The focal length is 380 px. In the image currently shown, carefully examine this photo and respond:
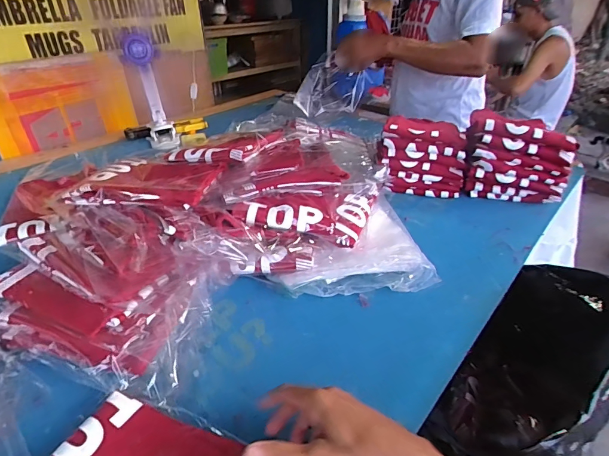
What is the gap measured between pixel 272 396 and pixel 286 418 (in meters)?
0.044

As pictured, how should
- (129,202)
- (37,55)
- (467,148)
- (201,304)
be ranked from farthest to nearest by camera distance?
(37,55) > (467,148) > (129,202) > (201,304)

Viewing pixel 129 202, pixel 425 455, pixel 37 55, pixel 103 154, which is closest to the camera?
pixel 425 455

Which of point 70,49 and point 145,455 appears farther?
point 70,49

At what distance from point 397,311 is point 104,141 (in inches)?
47.00

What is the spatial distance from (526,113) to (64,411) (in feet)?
8.384

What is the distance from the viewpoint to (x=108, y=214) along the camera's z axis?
61.8 centimetres

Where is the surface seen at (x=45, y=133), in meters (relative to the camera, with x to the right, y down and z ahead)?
(-0.822, -0.299, 1.190)

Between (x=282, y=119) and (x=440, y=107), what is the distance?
1.746ft

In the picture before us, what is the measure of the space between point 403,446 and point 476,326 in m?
0.287

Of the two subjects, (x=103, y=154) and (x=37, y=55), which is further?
(x=37, y=55)

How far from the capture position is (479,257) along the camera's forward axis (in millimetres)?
696

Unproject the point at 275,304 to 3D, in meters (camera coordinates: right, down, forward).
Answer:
(-0.046, 0.120, 0.591)

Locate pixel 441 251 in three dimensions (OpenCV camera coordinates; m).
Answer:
(0.255, 0.044, 0.699)

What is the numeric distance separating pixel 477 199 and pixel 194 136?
0.849 metres

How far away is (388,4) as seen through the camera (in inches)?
93.01

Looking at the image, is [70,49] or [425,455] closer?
[425,455]

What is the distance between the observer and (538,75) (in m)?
1.794

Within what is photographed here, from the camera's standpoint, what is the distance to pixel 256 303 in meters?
0.592

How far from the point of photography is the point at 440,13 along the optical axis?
3.570 ft

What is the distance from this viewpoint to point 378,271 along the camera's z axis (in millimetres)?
619

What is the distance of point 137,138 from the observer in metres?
1.202

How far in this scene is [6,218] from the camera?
772mm
